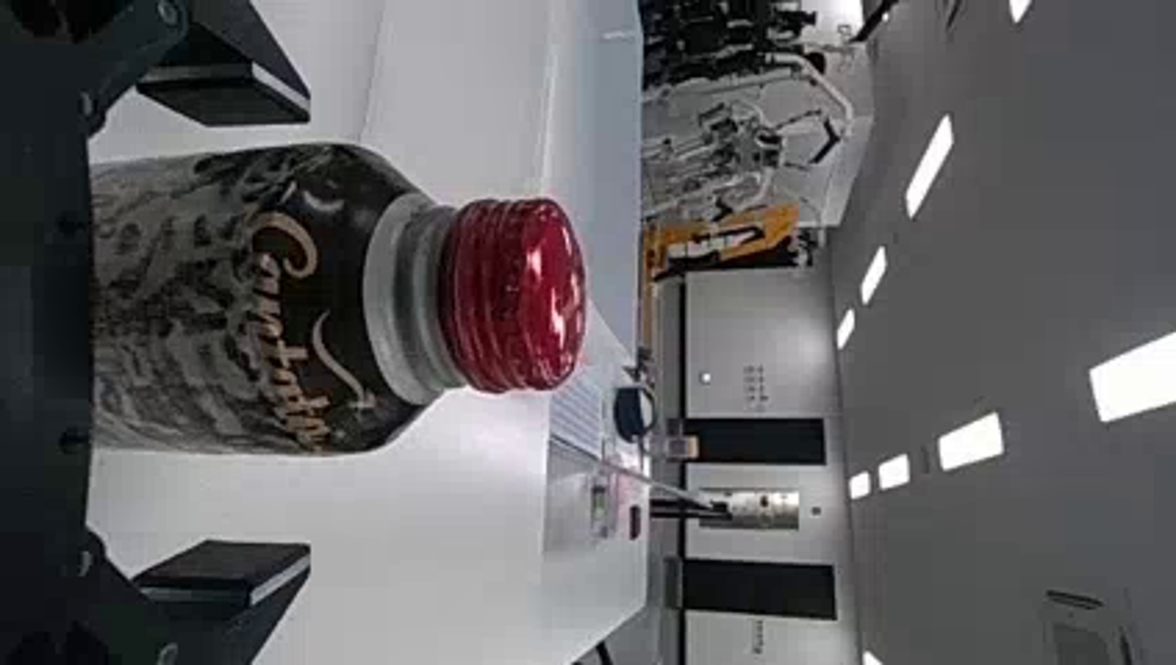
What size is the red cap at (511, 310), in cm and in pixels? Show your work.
Actual size ≈ 3.4 cm
Edge pixels: (511, 203), (511, 386)
Size in the image = 386 - 203 = 183 px
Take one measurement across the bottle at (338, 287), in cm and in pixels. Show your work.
Actual size ≈ 5.9 cm
Edge pixels: (338, 145), (338, 453)
Size in the image = 453 - 145 = 308 px
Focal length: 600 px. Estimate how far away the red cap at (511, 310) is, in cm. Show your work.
Depth = focal length * actual size / size in the image = 600 * 3.4 / 183 = 11.1 cm
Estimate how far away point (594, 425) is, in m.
1.131
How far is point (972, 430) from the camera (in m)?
4.262
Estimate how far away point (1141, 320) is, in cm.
272.2
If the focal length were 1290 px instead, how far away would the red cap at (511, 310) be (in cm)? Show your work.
Depth = focal length * actual size / size in the image = 1290 * 3.4 / 183 = 24.0 cm
